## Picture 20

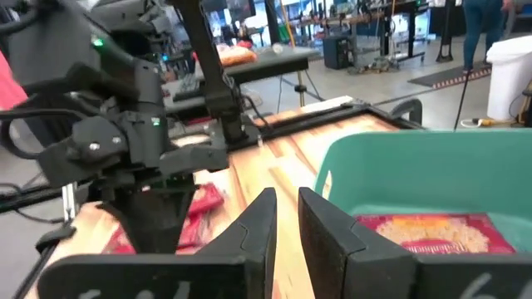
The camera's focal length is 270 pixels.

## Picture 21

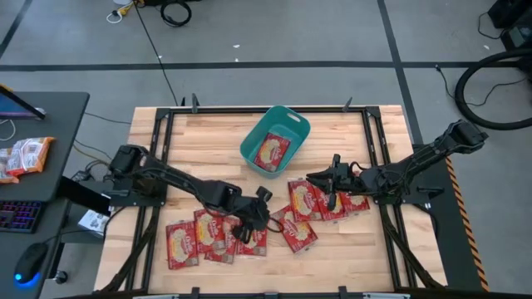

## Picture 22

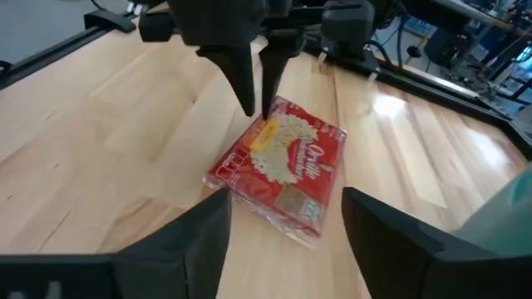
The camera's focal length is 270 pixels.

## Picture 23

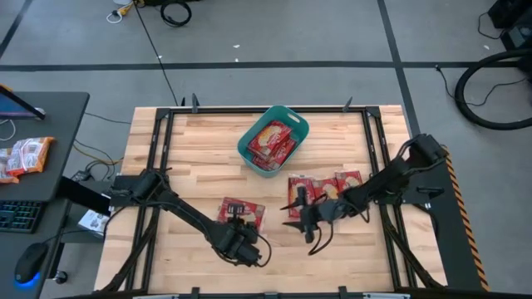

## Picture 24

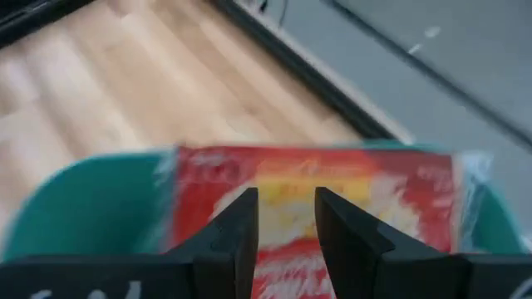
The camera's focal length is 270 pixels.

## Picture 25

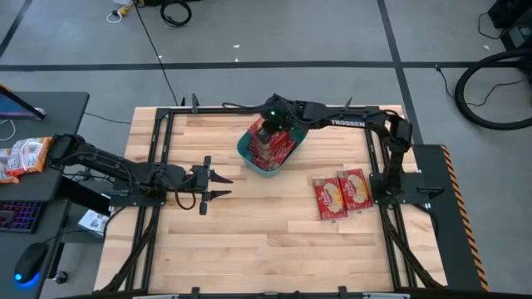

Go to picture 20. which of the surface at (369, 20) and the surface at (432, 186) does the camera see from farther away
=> surface at (369, 20)
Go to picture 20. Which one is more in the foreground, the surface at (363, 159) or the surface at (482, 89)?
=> surface at (363, 159)
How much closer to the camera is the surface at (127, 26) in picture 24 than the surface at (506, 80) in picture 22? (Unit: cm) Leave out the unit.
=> 341.3
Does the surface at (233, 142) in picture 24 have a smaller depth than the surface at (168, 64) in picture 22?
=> Yep
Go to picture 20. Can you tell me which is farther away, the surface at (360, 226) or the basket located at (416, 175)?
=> basket located at (416, 175)
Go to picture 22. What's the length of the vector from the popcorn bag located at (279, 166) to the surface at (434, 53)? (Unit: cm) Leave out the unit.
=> 490.2
